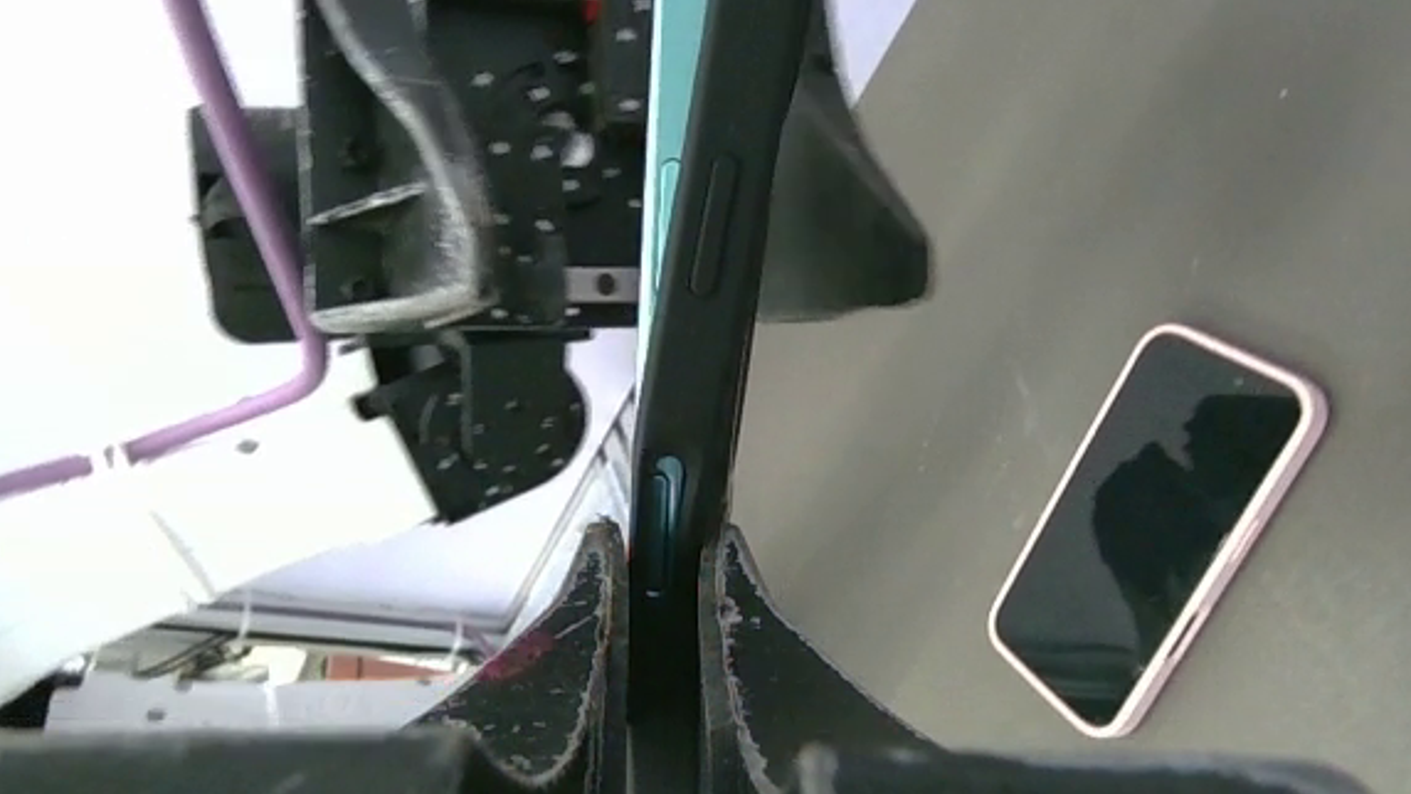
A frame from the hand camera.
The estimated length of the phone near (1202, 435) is 6 inches.
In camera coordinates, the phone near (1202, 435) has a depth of 14 inches.
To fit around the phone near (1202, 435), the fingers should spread 3 inches.
